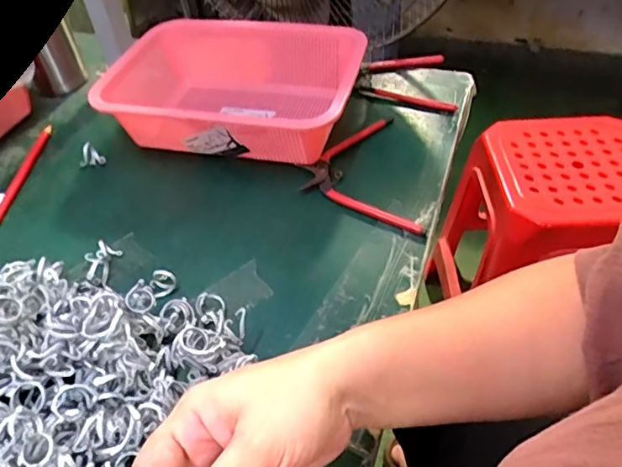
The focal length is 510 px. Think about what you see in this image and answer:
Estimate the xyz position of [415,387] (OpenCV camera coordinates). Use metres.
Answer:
(0.057, 0.084, 0.279)

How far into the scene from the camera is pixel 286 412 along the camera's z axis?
23.5 centimetres

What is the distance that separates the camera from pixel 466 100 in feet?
1.947

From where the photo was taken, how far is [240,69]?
63.1 cm

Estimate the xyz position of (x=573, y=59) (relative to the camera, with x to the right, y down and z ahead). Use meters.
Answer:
(0.992, -0.659, 1.944)

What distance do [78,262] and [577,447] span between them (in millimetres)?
420

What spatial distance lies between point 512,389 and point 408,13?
0.447 meters

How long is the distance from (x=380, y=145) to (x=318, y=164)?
2.93 inches

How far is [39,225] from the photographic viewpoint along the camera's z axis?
1.680ft

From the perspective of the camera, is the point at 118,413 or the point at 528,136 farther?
the point at 528,136

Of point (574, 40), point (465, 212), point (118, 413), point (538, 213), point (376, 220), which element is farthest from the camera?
point (574, 40)

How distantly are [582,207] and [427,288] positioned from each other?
0.614 meters

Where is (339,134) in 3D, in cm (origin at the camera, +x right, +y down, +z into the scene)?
(3.3, -11.5, 59.7)

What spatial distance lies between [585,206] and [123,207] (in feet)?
2.316

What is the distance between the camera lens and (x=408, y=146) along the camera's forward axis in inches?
21.84

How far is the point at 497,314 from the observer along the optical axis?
0.297m

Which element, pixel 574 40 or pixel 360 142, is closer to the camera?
pixel 360 142

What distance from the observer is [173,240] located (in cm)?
48.0

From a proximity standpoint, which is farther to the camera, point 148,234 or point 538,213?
point 538,213

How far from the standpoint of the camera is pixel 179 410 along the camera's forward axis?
0.819 feet

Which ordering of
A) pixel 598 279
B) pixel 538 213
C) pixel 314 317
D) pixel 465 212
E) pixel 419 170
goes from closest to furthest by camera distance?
pixel 598 279
pixel 314 317
pixel 419 170
pixel 538 213
pixel 465 212

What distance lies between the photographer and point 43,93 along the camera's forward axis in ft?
2.213

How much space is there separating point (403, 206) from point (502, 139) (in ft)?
1.802
